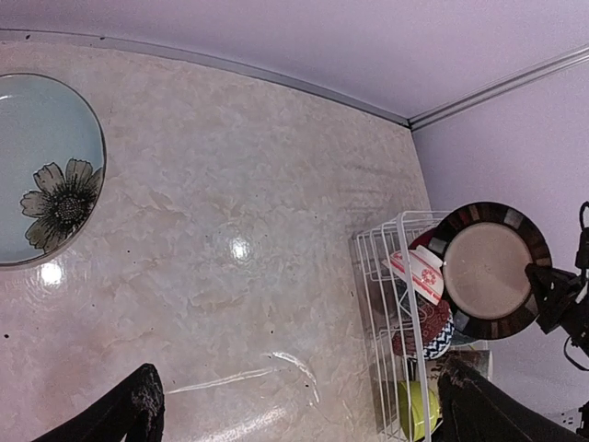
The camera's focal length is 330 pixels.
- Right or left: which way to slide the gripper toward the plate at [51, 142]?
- left
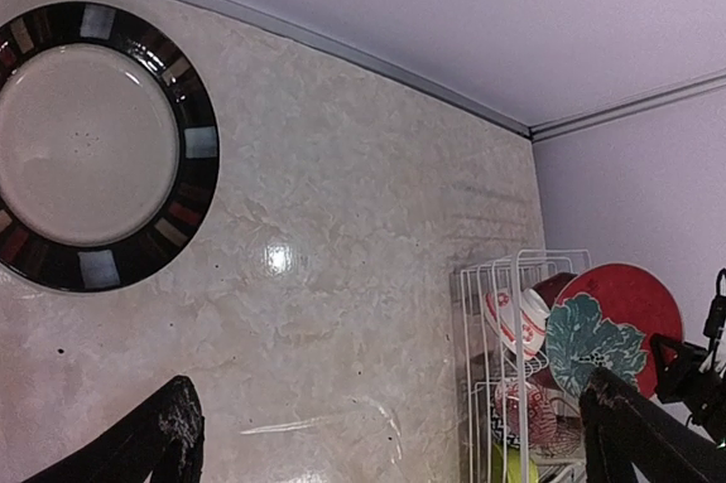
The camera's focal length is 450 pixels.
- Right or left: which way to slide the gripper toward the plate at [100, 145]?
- left
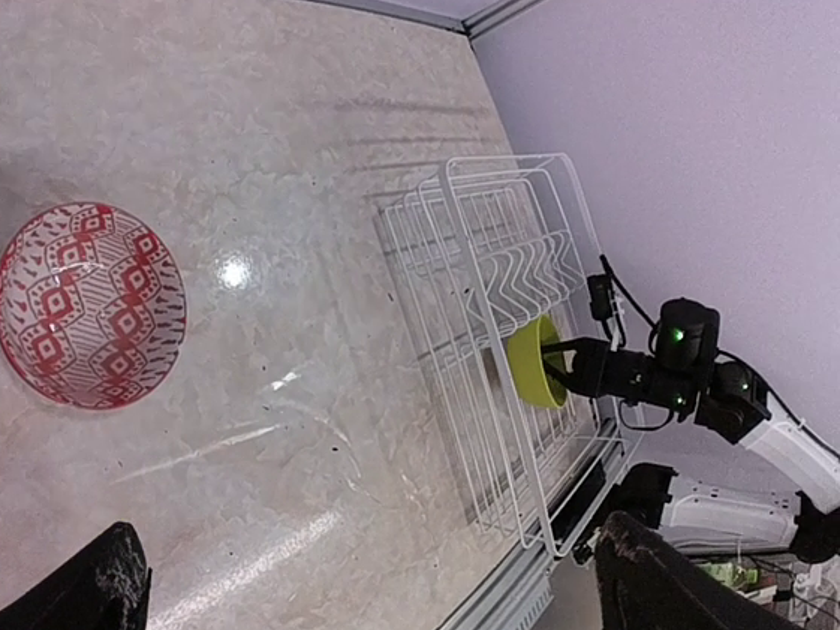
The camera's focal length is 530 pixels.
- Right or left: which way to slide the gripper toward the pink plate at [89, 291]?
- left
